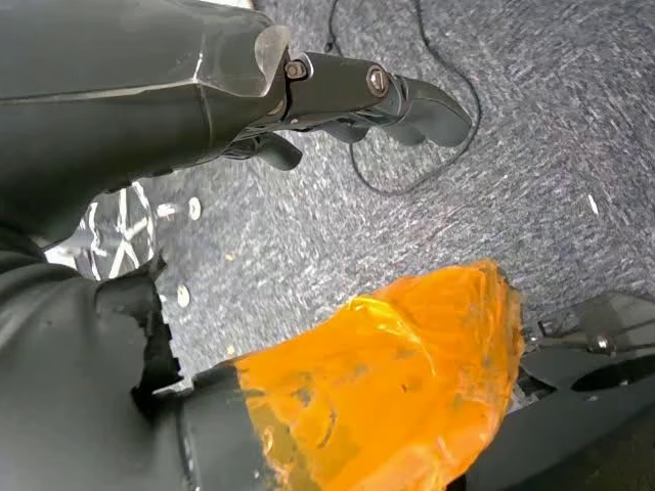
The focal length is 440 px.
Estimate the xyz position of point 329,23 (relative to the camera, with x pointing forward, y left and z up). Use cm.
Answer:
(77.9, -0.3, 39.2)

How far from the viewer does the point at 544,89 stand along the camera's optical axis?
0.566 m

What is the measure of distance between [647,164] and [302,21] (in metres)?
0.616

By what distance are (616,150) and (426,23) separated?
1.112 feet

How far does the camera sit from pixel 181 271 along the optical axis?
3.466 ft

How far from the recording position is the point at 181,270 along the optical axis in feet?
3.466

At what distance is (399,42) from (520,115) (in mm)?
235

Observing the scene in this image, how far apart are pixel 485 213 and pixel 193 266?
2.223 feet

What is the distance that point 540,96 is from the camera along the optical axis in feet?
1.868

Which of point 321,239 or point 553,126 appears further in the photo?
point 321,239

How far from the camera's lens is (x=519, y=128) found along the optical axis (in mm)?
587

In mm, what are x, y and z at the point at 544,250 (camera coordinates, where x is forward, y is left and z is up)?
(568, -288, -6)

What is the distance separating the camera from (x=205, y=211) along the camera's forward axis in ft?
3.279

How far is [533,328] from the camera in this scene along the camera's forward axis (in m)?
0.575

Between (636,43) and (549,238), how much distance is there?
251 millimetres

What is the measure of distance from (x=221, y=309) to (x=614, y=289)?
0.741 m

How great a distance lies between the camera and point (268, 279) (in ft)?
2.884

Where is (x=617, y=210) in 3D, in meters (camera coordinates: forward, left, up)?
(0.514, -0.352, 0.043)

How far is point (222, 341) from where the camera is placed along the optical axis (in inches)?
38.00

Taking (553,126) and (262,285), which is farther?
(262,285)
